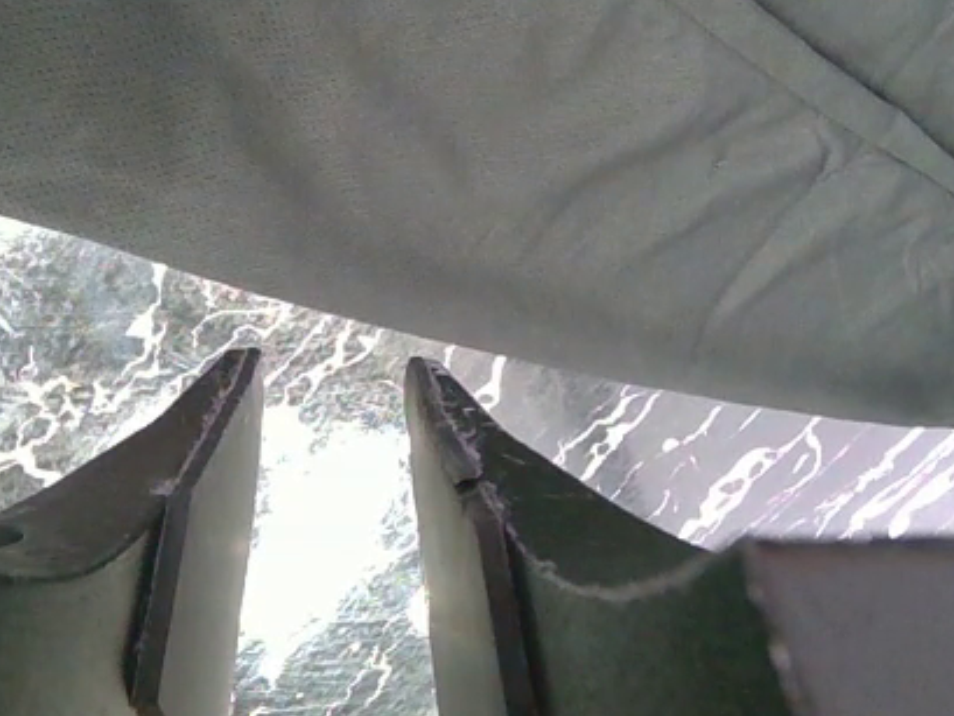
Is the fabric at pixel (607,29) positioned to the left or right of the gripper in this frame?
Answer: Right, I think.
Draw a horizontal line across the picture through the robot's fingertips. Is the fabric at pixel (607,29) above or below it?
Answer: In the picture, the fabric at pixel (607,29) is above the robot's fingertips.
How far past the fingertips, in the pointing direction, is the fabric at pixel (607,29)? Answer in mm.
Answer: Still 84mm.
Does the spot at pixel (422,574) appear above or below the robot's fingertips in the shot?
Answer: In the shot, the spot at pixel (422,574) is below the robot's fingertips.
